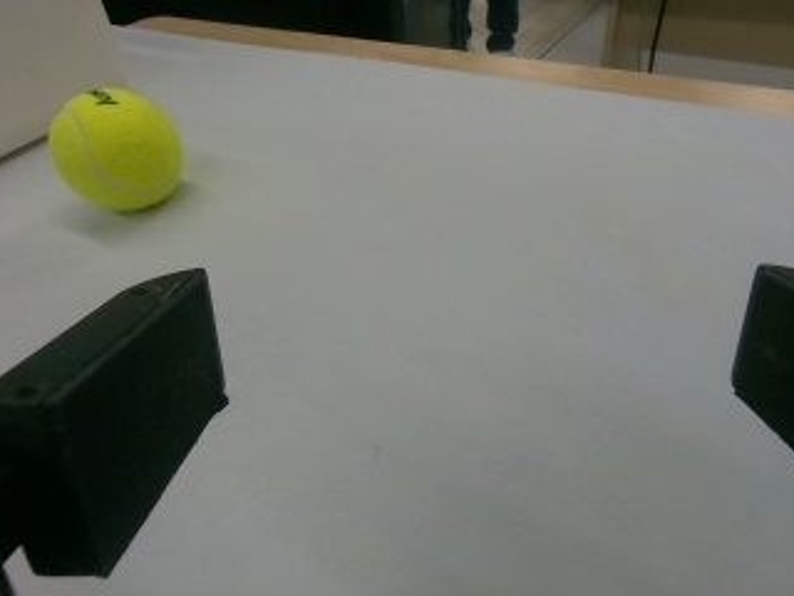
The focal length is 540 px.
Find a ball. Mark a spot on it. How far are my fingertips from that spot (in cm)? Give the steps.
Where the fingertips would meet: at (481, 329), depth ≈ 11.2 cm
Ball: at (115, 150), depth ≈ 28.1 cm
Forward = object depth - fingertip depth = 28.1 - 11.2 = 16.9 cm
Right of the fingertips ≈ -17.8 cm
Down from the fingertips ≈ -8.4 cm
Distance = √(forward² + right² + down²) = √(16.9² + (-17.8)² + (-8.4)²) = 25.9 cm
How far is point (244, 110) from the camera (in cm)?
42.2
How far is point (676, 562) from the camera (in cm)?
16.0
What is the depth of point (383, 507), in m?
0.178
